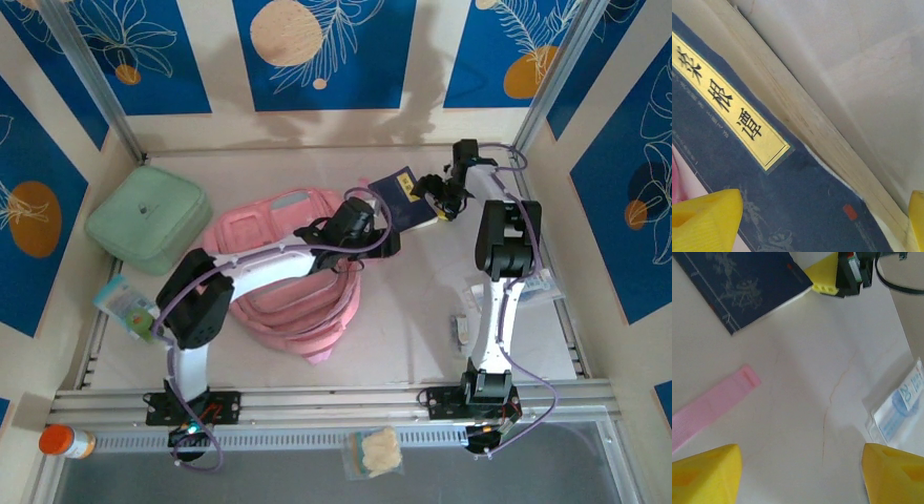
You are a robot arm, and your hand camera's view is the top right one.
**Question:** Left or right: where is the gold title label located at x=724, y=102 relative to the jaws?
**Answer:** Left.

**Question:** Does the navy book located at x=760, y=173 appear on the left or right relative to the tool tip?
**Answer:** Left.

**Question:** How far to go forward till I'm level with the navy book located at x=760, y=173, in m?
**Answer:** 0.024 m.

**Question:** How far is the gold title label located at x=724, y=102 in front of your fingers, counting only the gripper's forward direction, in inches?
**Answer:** 1.3 in.

